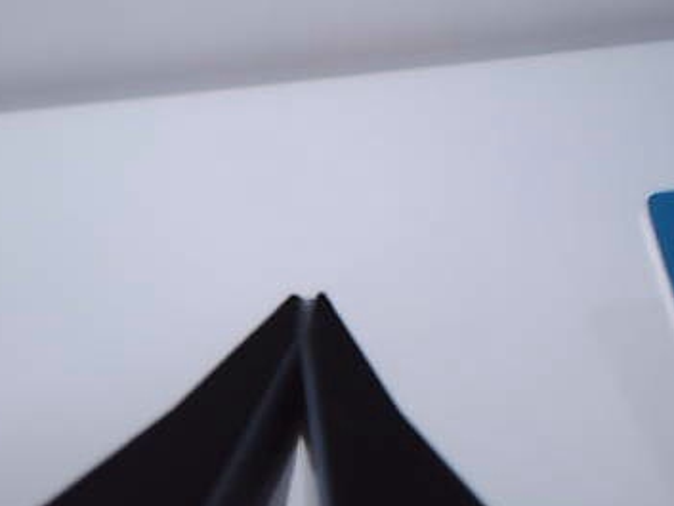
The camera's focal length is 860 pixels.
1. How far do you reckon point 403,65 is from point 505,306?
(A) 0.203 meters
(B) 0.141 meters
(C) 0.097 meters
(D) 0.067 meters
A
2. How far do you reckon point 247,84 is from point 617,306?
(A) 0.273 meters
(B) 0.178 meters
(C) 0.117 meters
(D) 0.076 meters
A
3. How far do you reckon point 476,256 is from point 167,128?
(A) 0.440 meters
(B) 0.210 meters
B
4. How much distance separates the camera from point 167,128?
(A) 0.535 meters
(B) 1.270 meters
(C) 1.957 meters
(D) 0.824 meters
A
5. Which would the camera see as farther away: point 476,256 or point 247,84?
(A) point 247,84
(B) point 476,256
A
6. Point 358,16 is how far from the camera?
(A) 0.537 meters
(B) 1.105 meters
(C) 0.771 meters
A
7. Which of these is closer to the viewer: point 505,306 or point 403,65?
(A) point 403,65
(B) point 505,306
B
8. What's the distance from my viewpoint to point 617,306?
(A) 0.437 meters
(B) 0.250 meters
A
